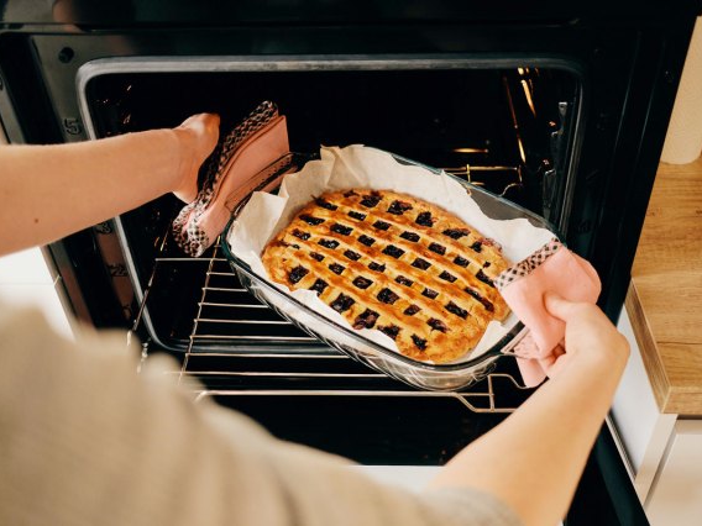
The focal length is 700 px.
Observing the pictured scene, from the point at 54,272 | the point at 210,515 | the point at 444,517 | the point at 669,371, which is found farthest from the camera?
the point at 54,272

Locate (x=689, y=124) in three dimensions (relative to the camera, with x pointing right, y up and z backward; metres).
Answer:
(0.54, 0.22, -1.10)

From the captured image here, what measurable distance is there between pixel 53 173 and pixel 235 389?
490 mm

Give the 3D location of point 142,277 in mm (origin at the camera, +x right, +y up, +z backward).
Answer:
(-311, -21, -1049)

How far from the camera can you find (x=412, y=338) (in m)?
1.00

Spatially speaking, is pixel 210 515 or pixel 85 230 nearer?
pixel 210 515

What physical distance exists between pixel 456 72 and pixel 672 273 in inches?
18.7

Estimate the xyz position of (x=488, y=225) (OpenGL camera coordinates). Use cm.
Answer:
(22, 6, -113)

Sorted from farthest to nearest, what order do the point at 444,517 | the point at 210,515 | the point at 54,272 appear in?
the point at 54,272, the point at 444,517, the point at 210,515

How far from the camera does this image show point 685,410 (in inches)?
34.7

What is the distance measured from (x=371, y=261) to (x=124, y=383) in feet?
2.50

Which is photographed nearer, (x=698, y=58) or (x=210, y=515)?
(x=210, y=515)

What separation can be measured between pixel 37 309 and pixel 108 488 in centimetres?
10

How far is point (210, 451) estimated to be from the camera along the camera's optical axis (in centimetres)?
39

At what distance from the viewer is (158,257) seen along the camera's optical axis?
1.16m

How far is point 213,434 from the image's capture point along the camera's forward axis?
16.0 inches

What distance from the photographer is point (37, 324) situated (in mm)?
368

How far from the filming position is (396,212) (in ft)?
3.91

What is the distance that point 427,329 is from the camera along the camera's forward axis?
1011 mm

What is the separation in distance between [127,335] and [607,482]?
2.35ft

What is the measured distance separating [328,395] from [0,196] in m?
0.60

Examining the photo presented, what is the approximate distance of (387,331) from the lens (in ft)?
3.31

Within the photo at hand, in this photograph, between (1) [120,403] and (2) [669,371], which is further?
(2) [669,371]
